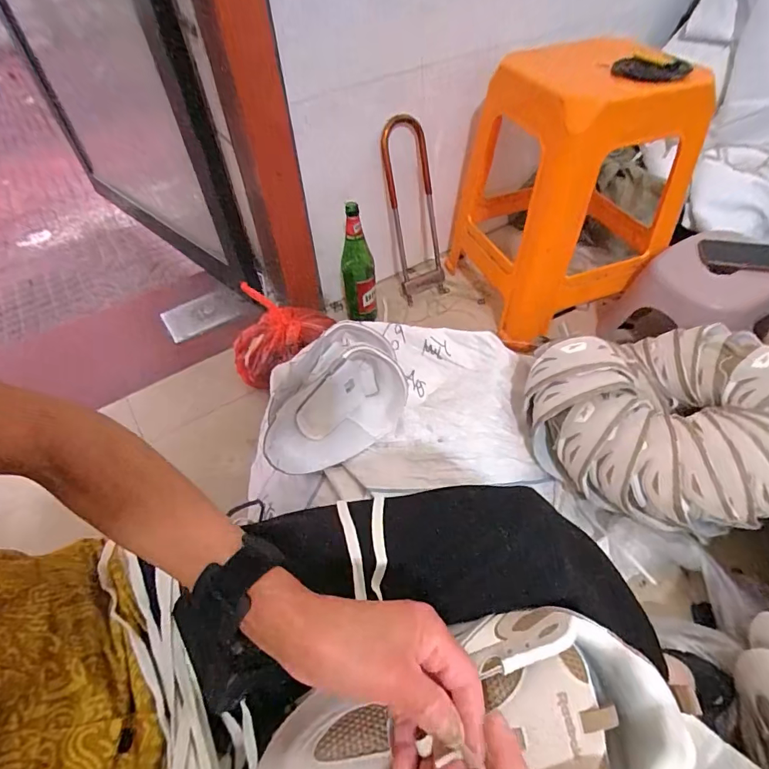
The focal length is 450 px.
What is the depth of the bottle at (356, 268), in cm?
93.6
